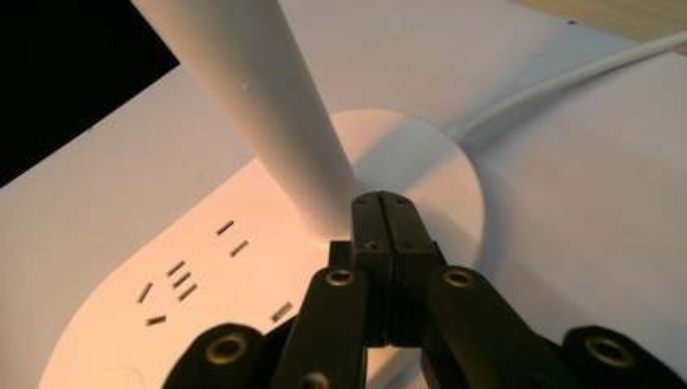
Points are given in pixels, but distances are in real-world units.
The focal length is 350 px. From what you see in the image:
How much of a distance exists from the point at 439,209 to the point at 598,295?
62 mm

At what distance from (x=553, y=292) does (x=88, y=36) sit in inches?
13.82

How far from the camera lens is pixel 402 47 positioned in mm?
215

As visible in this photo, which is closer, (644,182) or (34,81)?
(644,182)

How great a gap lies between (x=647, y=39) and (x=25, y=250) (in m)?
0.380

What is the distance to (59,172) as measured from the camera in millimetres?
248

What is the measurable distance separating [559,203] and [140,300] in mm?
168

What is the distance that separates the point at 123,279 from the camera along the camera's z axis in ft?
0.462

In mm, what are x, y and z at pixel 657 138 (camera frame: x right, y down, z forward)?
(128, -23, 142)

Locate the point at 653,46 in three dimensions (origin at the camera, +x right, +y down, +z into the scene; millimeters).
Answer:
(144, -68, 162)

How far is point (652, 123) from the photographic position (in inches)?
5.75

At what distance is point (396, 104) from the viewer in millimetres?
192

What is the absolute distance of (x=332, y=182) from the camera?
88 millimetres

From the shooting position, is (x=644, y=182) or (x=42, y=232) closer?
(x=644, y=182)

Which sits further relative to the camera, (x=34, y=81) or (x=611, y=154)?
(x=34, y=81)

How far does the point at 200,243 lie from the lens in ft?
0.458

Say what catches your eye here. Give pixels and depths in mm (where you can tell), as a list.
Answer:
- slim stem [258, 104]: 74 mm
- white cord [566, 80]

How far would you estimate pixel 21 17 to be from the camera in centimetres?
25.0
